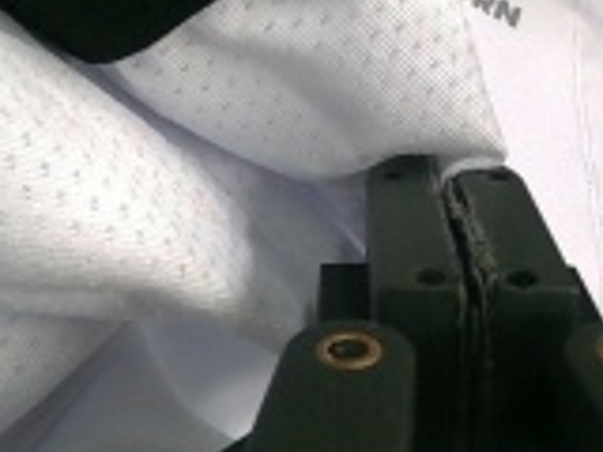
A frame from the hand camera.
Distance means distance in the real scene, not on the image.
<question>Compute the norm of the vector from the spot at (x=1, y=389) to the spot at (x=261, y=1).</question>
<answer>Straight line: 2.0 inches.</answer>
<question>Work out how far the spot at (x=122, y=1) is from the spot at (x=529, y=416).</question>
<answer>My estimate is 2.3 inches.</answer>
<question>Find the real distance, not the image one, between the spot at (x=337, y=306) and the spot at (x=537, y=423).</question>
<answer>About 1.0 inches apart.</answer>
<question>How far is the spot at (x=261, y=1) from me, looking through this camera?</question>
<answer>3.8 inches, roughly.</answer>
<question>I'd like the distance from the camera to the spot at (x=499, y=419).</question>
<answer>That's 3.2 inches.</answer>
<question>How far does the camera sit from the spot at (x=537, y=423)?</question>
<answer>Depth: 3.2 inches.</answer>
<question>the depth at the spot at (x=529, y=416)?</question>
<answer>3.2 inches, roughly.</answer>
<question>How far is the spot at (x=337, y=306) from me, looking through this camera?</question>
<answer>Depth: 3.6 inches.</answer>
